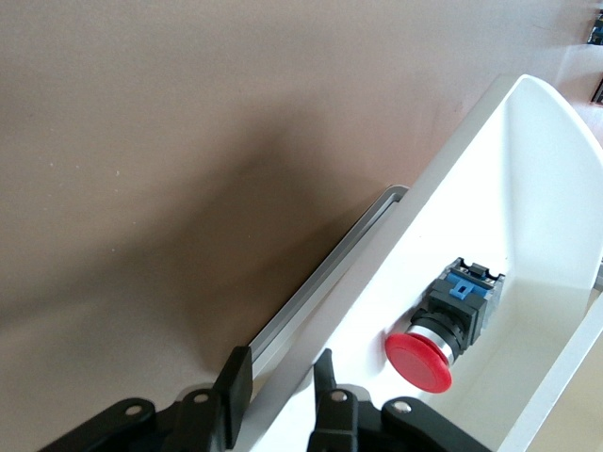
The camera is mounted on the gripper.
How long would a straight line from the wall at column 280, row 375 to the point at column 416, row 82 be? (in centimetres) 32.6 cm
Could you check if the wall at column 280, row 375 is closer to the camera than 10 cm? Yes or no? no
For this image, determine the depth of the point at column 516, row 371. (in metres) 0.322 m
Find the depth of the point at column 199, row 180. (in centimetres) 25.8 cm
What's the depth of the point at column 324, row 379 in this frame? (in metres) 0.131 m
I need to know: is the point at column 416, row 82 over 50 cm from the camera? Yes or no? no
